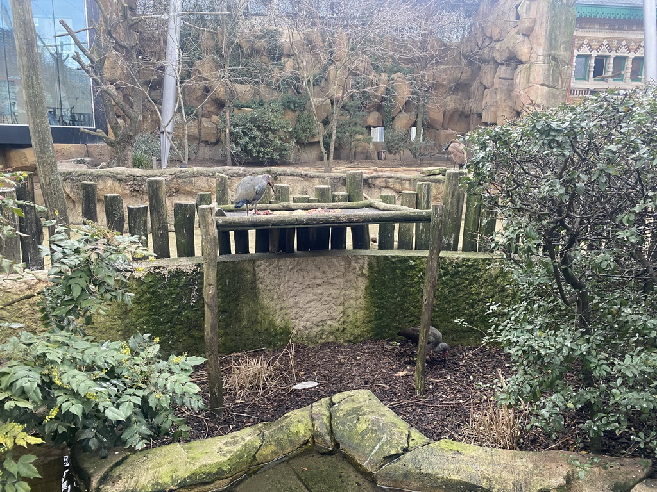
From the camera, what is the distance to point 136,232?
351 cm

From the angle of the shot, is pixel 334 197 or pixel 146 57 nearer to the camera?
pixel 334 197

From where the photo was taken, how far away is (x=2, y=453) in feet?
6.85

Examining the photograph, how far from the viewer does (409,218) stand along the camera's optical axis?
11.6ft

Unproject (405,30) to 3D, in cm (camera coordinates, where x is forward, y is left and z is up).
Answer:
(1512, -236, 660)

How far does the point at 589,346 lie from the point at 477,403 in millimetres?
1057

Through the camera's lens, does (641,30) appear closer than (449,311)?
No

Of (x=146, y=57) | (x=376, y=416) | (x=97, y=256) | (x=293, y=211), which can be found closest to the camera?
(x=97, y=256)

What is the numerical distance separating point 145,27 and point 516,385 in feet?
48.6

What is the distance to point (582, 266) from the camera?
249 cm

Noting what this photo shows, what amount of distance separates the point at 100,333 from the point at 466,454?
8.08 ft

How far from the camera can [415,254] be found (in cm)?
408

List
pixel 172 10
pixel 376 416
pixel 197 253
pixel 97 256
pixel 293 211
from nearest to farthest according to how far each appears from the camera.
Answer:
pixel 97 256, pixel 376 416, pixel 293 211, pixel 197 253, pixel 172 10

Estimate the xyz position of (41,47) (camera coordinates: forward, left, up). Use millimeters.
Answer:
(11586, 6727, 4653)

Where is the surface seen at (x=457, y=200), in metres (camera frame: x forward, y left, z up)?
(3.84, -1.00, 0.36)

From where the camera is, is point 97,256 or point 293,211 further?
point 293,211

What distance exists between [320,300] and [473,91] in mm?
14981

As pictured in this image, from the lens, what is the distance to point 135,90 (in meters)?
11.3

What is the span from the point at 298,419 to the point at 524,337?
1.28 metres

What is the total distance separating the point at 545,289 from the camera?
8.86 feet

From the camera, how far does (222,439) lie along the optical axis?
8.35ft

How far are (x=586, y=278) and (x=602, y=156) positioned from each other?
66cm

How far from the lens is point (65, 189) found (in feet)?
26.2
